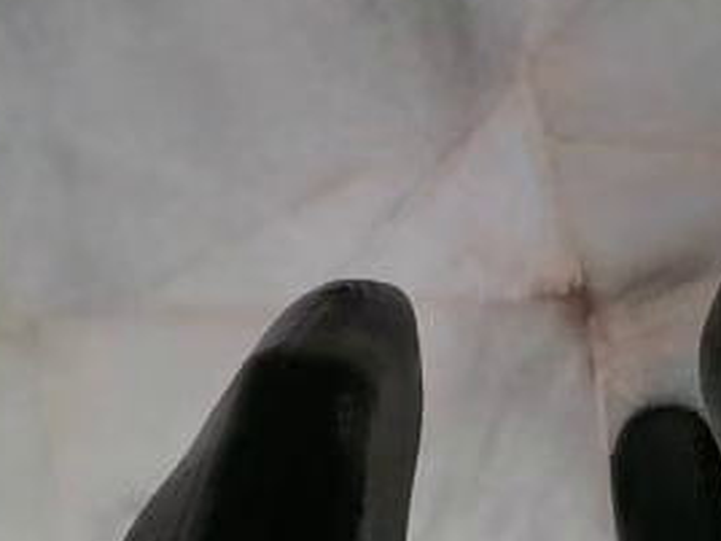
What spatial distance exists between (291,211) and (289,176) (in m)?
0.02

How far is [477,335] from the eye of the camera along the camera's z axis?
27.25 inches

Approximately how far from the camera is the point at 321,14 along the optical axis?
72.3cm

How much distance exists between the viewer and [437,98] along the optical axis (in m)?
0.70

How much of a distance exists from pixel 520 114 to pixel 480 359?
157 mm

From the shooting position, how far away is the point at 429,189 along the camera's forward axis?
2.304 ft

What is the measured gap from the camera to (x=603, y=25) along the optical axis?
675 millimetres

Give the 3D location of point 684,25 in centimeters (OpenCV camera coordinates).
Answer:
(20.1, -15.1, 66.3)

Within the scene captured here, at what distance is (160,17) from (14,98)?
0.12m

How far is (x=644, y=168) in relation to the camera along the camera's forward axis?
2.191 feet

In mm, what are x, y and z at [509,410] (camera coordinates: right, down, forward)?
(94, 89, 685)

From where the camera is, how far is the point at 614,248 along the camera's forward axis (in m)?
0.67

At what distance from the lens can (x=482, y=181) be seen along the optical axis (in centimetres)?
69.3

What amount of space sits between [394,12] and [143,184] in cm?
20.3

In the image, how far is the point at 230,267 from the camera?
29.03 inches

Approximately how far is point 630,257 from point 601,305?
0.04 meters

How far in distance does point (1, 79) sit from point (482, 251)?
36.2 centimetres

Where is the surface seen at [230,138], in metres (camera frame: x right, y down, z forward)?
(-0.084, -0.086, 0.739)
